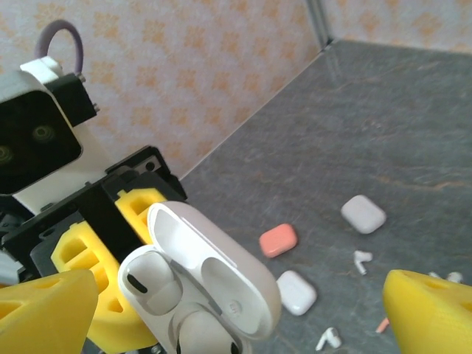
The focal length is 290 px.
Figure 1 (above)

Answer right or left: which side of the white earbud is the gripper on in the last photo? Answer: Left
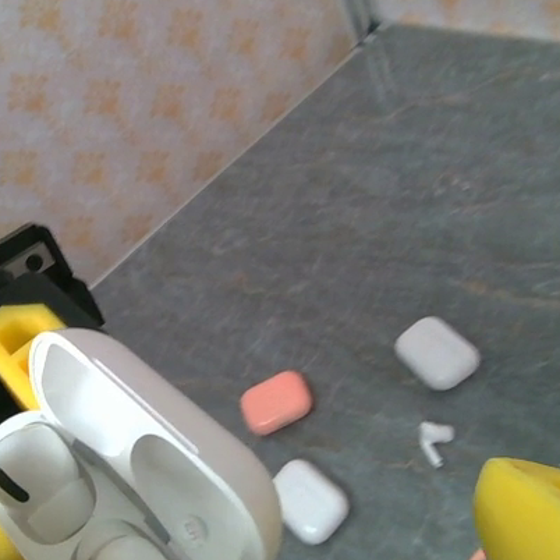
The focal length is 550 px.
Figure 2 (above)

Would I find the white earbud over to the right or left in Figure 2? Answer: Right
